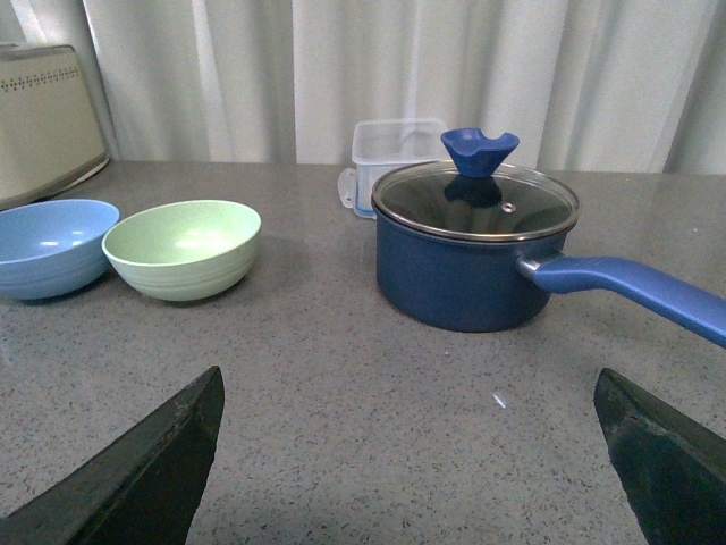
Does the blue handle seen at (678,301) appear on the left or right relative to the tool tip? right
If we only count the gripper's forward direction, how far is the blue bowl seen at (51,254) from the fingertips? 0.247 m
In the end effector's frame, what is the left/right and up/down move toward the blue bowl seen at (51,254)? 0.262 m to the left, then 0.096 m down
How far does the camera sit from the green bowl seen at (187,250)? 0.459 m
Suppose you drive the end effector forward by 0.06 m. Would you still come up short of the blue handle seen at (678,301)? yep
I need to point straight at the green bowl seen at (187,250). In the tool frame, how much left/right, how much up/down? 0.188 m to the left, then 0.136 m down
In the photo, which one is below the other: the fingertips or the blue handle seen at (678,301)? the fingertips
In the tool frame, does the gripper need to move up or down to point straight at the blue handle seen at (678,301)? down
